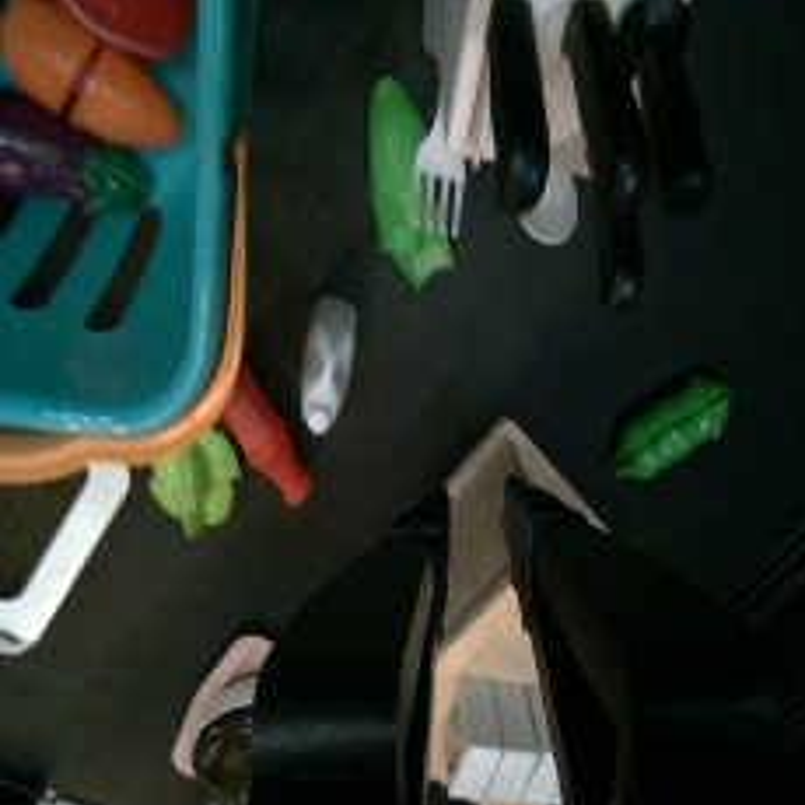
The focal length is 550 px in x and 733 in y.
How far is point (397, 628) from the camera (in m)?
0.084
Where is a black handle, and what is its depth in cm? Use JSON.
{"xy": [656, 29], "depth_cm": 17.3}
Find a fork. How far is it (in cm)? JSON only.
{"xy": [432, 208], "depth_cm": 30.2}
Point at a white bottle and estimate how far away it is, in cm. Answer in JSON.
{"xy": [330, 337], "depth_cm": 30.5}
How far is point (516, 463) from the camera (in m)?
0.374
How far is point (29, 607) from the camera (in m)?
0.363
